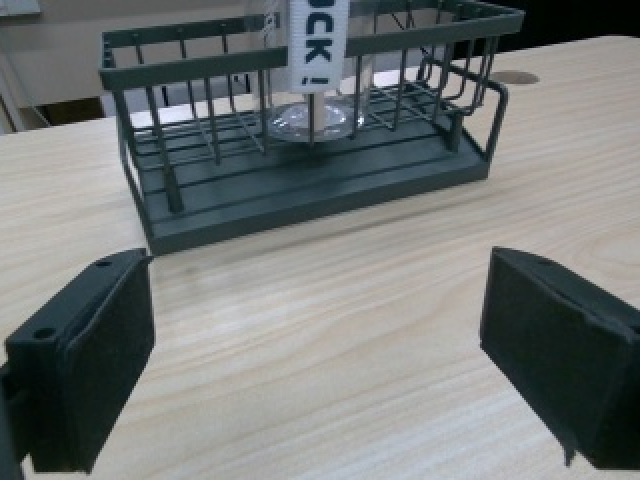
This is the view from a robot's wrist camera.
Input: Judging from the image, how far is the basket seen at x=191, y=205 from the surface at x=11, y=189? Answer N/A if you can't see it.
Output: 16.3 centimetres
